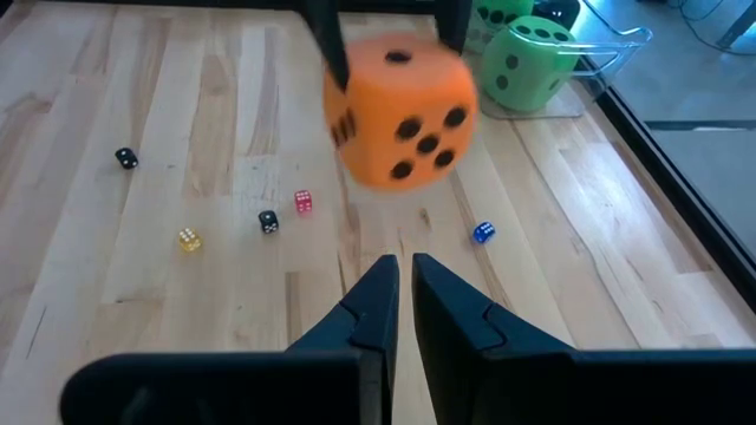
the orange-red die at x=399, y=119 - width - 3.7 in
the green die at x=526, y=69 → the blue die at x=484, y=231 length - 7.5 in
